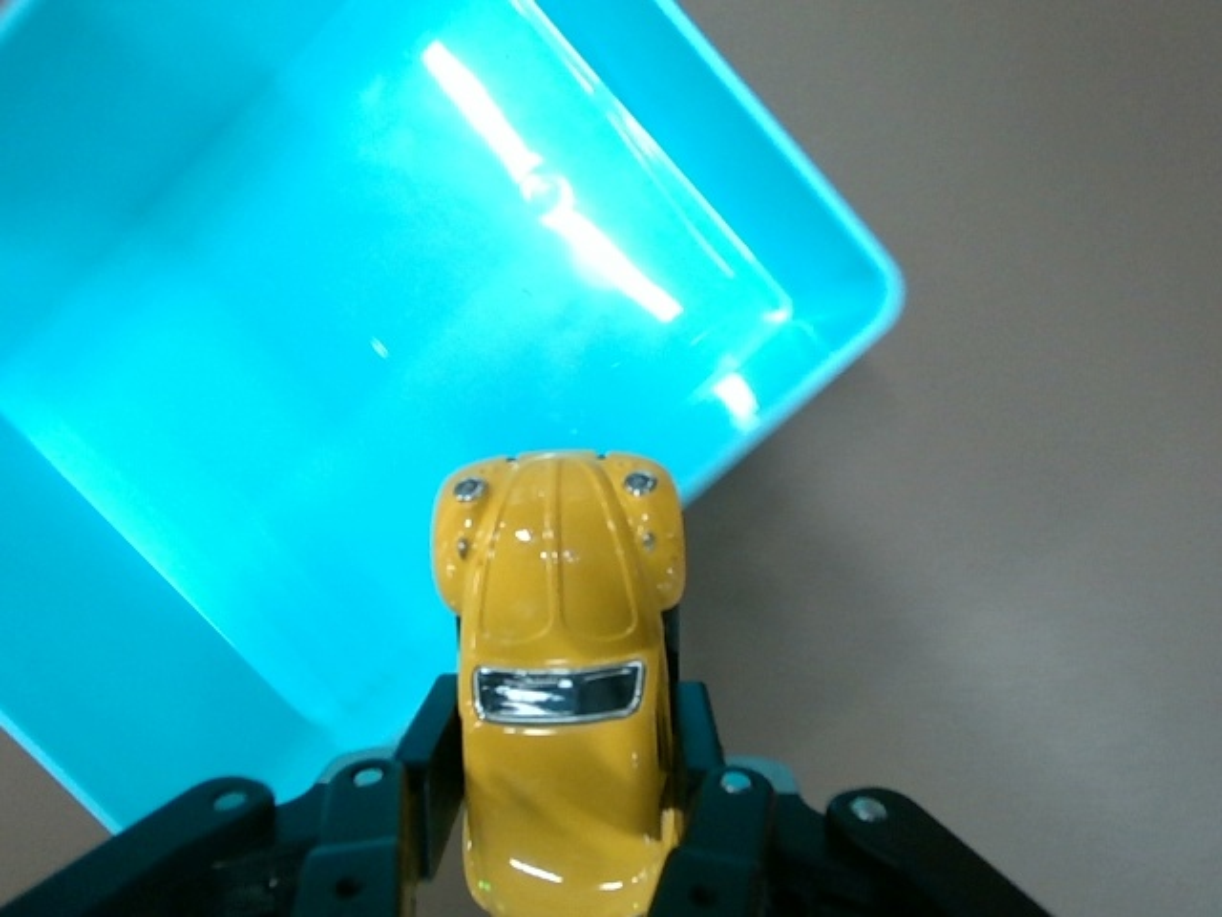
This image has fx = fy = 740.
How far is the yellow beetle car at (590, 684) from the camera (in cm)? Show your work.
Actual size ≈ 3.9 cm
Edges: (459, 684), (669, 684)
Size in the image = 669 - 459 = 210 px
Depth = focal length * actual size / size in the image = 740 * 3.9 / 210 = 13.7 cm
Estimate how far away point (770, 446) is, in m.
0.330
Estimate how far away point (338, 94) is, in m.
0.314
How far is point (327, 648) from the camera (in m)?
0.350
